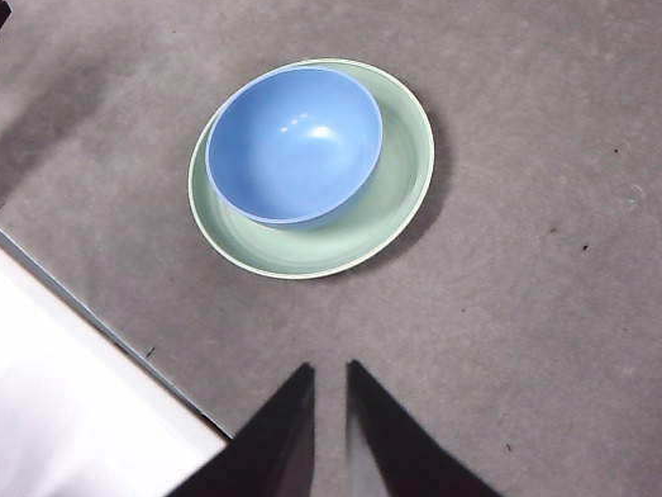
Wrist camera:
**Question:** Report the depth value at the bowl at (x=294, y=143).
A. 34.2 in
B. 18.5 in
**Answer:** B.

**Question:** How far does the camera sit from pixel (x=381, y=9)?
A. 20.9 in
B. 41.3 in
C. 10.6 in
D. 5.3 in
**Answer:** A.

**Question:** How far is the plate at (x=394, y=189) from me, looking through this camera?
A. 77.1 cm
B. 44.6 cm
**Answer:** B.

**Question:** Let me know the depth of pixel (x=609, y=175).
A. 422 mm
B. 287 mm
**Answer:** A.

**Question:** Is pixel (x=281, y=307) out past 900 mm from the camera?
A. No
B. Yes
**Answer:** A.

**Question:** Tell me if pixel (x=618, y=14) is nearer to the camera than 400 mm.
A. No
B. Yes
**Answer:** A.

